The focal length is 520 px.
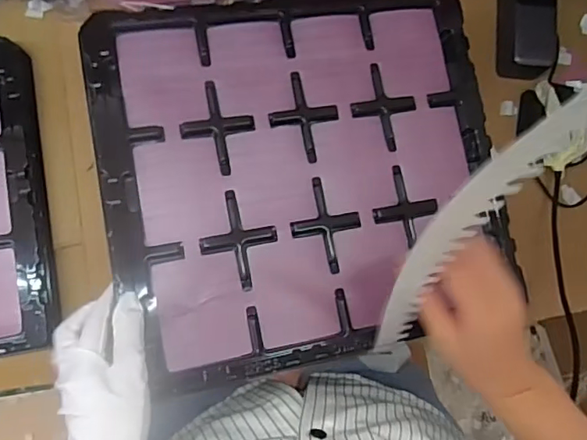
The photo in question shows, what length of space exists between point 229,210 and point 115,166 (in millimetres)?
104

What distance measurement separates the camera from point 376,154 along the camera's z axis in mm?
497

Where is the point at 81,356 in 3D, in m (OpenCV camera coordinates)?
(-0.162, 0.104, 0.396)

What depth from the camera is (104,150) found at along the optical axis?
1.437 feet

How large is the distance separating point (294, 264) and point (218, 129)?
0.139 meters

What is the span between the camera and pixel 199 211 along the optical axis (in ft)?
1.488

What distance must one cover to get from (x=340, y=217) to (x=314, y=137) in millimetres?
80

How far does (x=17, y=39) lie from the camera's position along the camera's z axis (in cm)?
58.4

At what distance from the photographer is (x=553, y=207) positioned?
2.019 feet

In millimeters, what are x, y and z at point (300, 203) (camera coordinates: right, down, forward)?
(6, -16, 473)

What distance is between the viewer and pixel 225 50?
18.88 inches

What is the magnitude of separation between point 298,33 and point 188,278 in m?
0.255

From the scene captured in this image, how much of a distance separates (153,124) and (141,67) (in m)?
0.055

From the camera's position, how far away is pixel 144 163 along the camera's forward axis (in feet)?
1.472

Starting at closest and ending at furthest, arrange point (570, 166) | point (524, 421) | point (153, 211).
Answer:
point (524, 421) < point (153, 211) < point (570, 166)

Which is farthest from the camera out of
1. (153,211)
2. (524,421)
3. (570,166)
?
(570,166)

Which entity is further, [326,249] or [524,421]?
[326,249]

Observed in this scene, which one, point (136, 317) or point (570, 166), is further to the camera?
point (570, 166)

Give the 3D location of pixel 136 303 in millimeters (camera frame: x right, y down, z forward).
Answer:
(-125, 66, 412)

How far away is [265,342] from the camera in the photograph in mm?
449

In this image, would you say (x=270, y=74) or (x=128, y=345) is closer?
(x=128, y=345)

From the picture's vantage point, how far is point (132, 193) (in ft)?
1.453

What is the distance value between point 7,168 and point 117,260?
8.43 inches
